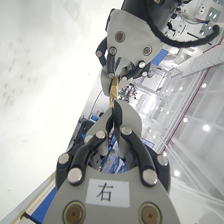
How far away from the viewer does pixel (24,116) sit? That's 22 cm.
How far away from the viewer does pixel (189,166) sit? That's 460 cm.
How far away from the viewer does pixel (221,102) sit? That's 423 cm.
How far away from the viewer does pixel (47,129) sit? That's 34 cm.
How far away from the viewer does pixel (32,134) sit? That's 28 cm.
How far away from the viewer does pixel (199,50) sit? That's 528 cm.
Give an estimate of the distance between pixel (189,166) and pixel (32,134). Estimated: 627 cm.
